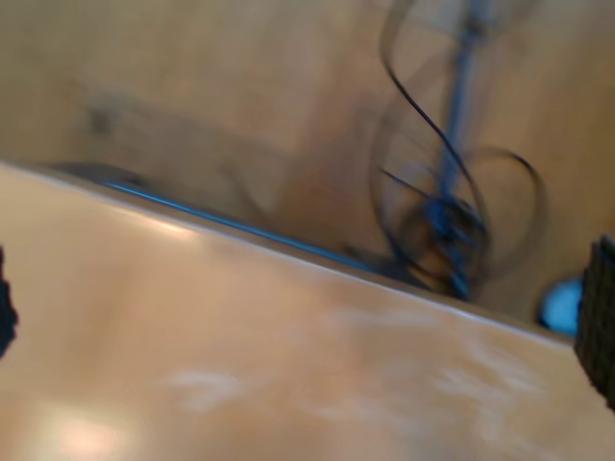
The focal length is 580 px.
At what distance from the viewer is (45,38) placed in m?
0.60

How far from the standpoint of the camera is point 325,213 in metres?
0.62

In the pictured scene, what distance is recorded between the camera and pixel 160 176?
2.006 feet

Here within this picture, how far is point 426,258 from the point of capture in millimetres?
638

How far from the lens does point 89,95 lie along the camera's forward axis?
0.60m

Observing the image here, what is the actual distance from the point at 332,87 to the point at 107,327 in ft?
1.27

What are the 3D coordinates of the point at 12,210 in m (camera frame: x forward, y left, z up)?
(0.298, 0.153, 0.009)

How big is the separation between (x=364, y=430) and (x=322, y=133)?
362mm

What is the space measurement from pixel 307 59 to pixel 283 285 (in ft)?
1.19

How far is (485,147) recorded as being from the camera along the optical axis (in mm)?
625

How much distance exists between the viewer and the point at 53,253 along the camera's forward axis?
0.994ft

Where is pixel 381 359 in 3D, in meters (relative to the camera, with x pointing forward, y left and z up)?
(0.324, -0.037, -0.073)

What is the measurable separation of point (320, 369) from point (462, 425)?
0.288ft

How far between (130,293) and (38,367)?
0.199ft

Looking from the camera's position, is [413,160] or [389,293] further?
[413,160]

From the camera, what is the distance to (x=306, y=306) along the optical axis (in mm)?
317

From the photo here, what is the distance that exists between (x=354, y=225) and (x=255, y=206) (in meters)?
0.11

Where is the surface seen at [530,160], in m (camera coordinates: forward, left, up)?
(0.630, -0.231, 0.072)

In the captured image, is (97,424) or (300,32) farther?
(300,32)

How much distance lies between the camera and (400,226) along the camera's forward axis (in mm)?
629

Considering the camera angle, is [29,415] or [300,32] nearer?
[29,415]
